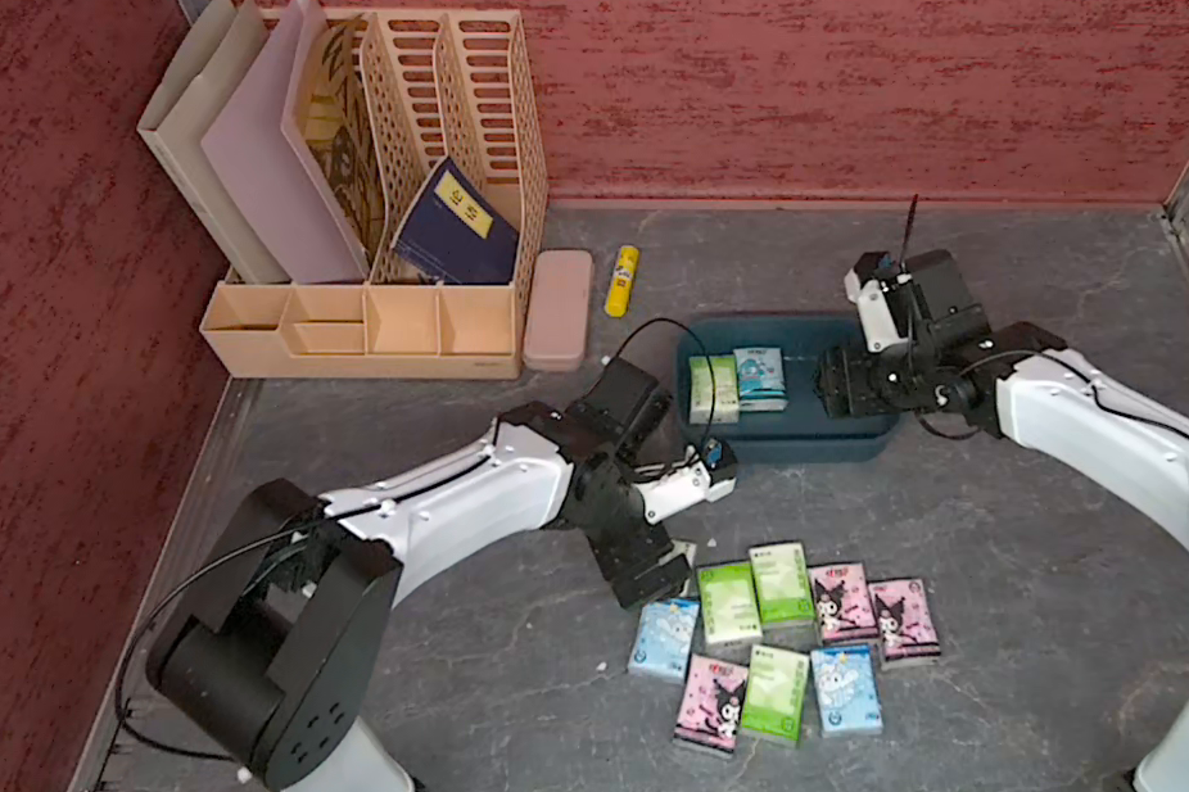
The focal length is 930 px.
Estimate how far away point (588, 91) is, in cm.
113.5
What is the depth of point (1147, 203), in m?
1.251
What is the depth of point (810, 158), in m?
1.221
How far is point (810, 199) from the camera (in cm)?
126.8
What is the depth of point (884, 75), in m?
1.121
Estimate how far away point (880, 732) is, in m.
0.815
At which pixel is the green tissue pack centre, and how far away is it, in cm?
(781, 573), 88.6 cm
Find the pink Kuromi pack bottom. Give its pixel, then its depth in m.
(713, 693), 0.818 m
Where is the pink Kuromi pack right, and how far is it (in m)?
(903, 610), 0.868 m
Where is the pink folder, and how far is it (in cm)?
(290, 216), 98.8 cm
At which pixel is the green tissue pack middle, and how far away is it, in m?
(729, 607), 0.868 m
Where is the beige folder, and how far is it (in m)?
(211, 64), 0.931 m
